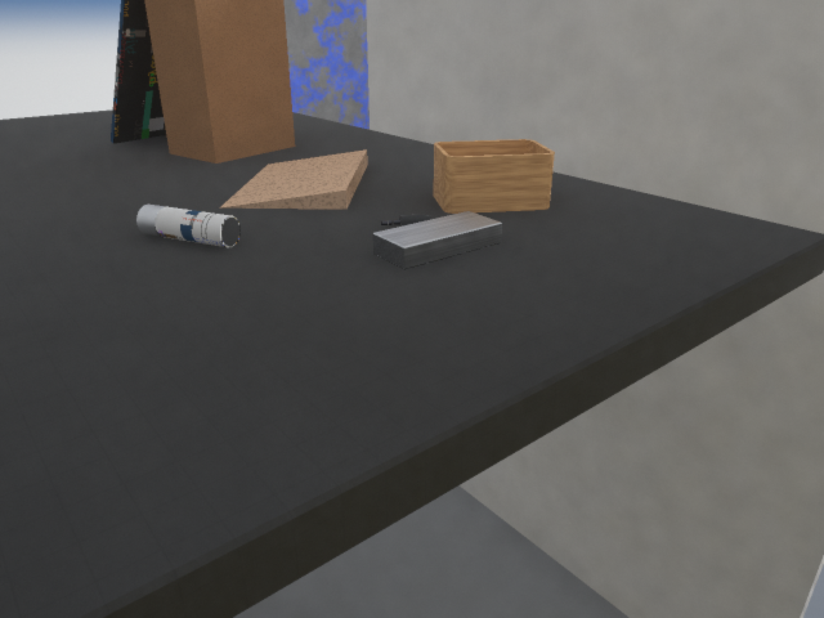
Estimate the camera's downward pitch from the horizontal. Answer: 25 deg
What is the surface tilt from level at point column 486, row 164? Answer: 90 deg
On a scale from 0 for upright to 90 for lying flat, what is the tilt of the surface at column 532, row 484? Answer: 0 deg
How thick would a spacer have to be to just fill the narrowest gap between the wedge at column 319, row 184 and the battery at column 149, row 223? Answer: 0.061 metres
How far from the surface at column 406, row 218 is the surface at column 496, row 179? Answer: 0.082 metres
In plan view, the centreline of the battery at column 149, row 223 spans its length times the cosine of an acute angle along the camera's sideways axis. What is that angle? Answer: 23 deg
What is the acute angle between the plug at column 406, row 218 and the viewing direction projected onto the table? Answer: 79 deg
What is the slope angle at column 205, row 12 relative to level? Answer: 90 deg
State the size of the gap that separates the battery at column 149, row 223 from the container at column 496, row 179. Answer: 0.157 metres
